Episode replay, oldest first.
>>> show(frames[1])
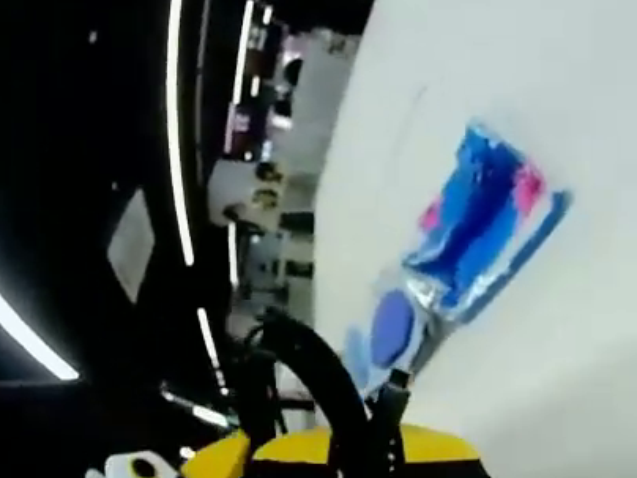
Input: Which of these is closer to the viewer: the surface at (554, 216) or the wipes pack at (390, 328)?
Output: That's the surface at (554, 216).
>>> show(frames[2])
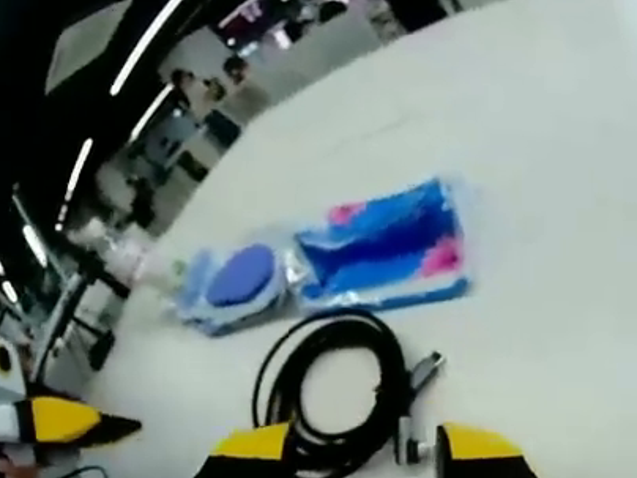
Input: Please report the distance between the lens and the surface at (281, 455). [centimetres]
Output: It's 7.6 centimetres away.
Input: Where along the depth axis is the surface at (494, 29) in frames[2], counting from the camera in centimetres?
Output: Close to 46.8 centimetres.
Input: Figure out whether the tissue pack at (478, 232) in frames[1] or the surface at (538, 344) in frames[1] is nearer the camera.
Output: The surface at (538, 344) in frames[1] is closer.
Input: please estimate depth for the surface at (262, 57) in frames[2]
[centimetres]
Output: The camera is 347.8 centimetres from the surface at (262, 57) in frames[2].
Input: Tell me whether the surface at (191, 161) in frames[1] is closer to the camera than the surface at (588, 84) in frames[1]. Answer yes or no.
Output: No
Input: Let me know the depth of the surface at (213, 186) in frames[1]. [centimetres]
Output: Maybe 432.5 centimetres.
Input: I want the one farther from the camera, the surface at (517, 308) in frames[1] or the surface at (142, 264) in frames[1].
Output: I'd go with the surface at (142, 264) in frames[1].
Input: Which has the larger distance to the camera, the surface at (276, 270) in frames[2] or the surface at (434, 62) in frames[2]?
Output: That would be the surface at (434, 62) in frames[2].
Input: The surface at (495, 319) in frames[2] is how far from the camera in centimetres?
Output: Estimated at 15.3 centimetres.
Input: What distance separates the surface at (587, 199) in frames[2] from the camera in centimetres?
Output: 15.8 centimetres, roughly.
